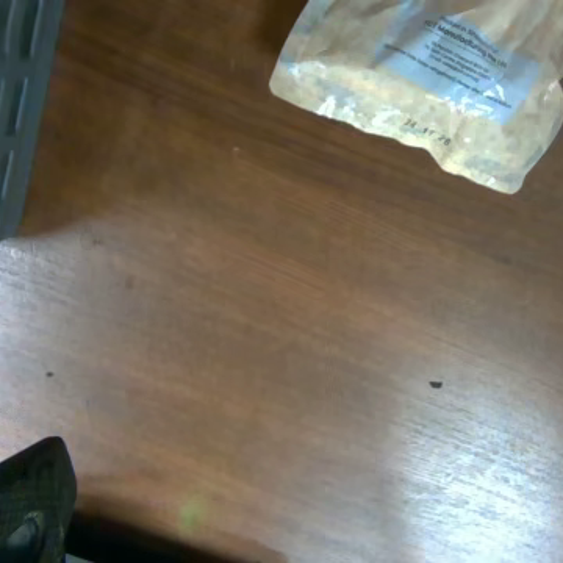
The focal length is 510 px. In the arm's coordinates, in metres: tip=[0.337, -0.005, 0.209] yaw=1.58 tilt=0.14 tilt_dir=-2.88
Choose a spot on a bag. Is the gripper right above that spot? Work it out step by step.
Bag: at (435, 71)
Going straight down, the gripper lands at: (339, 222)
Error right in the picture ≈ 0.044 m
Error up in the picture ≈ 0.082 m
Picture right, in the arm's axes = (cos(yaw), sin(yaw)) = (cos(1.58), sin(1.58)) = (-0.009, 1.000)
Picture up, in the arm's axes = (-sin(yaw), cos(yaw)) = (-1.000, -0.009)
Move = error right · picture right + error up · picture up = 0.044 · (-0.009, 1.000) + 0.082 · (-1.000, -0.009) = (-0.082, 0.043) m
Goal = tip + move = (0.337, -0.005) + (-0.082, 0.043) = (0.255, 0.038) m
Length of the move = √((-0.082)² + 0.043²) = 0.093 m
Lined up (within 0.02 m)? 0.093 ≥ 0.02, so no
